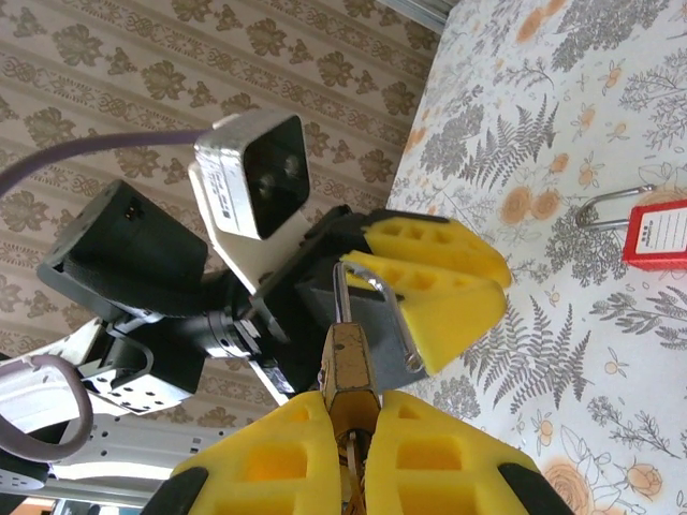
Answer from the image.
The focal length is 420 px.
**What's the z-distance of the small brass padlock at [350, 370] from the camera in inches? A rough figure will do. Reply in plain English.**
The distance from the camera to the small brass padlock at [350, 370] comes out to 3 inches.

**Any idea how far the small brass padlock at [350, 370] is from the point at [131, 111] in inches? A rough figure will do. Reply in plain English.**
The small brass padlock at [350, 370] and the point at [131, 111] are 30 inches apart.

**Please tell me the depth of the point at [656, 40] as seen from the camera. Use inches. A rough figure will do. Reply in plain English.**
The depth of the point at [656, 40] is 13 inches.

